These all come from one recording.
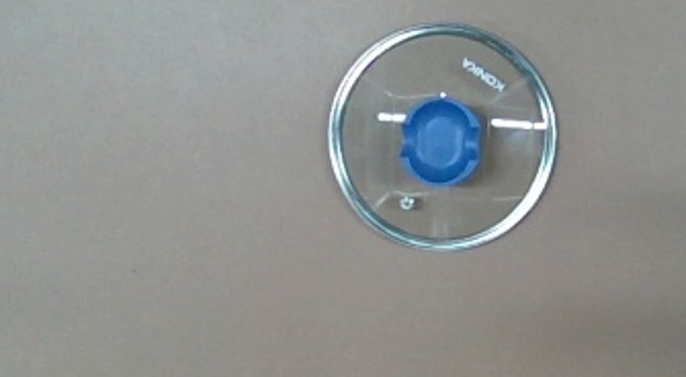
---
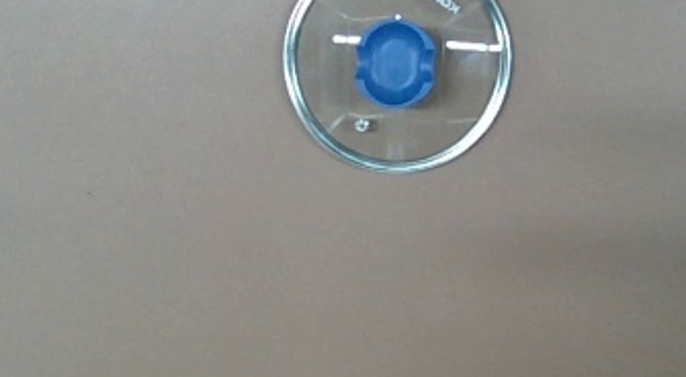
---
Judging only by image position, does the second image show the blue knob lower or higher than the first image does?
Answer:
higher
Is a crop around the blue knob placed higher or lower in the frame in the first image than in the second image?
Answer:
lower
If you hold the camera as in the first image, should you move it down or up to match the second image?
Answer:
down
